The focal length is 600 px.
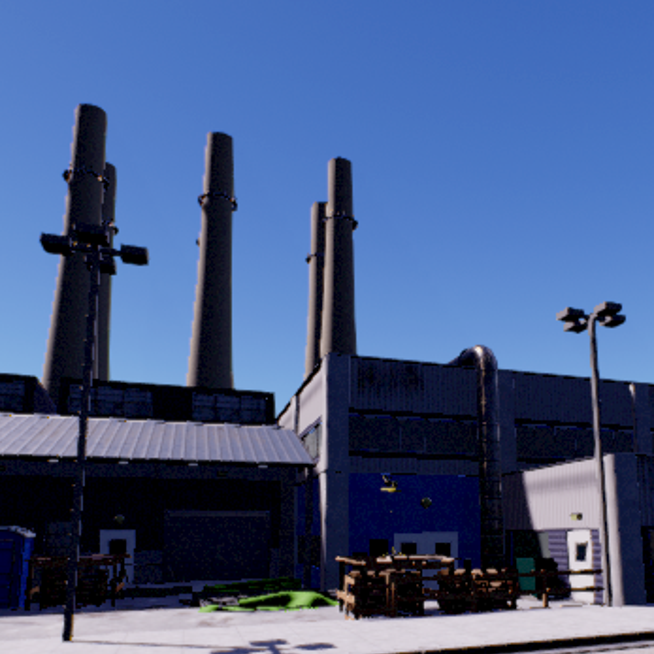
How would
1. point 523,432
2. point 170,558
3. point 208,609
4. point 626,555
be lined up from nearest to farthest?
point 626,555 < point 208,609 < point 523,432 < point 170,558

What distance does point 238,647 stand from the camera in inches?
490

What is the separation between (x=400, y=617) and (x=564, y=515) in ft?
28.0

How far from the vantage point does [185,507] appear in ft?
98.0

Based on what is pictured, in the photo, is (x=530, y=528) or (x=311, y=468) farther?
(x=311, y=468)

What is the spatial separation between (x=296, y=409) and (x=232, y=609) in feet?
48.6

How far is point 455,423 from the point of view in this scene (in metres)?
26.7

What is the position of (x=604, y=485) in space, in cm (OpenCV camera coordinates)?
(919, 525, 1831)

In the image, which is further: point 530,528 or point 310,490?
point 310,490

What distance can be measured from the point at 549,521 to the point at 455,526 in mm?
4539

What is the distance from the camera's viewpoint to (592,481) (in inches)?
773

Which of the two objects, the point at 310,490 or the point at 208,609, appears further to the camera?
the point at 310,490

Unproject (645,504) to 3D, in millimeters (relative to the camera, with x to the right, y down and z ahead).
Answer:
(10812, 5995, 18428)

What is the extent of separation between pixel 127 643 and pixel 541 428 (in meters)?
20.6

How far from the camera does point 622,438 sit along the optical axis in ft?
93.1

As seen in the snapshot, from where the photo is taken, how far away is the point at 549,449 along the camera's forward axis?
2726cm

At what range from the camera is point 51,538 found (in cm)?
2848

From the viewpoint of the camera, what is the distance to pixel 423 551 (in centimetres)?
2436

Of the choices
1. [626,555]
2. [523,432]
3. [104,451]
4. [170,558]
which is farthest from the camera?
[170,558]

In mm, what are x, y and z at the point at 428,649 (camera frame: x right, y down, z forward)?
(2058, 6639, 11263)

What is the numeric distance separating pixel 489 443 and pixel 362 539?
6.89 m

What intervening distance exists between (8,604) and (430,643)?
1744 centimetres

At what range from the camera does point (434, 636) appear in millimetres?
12873
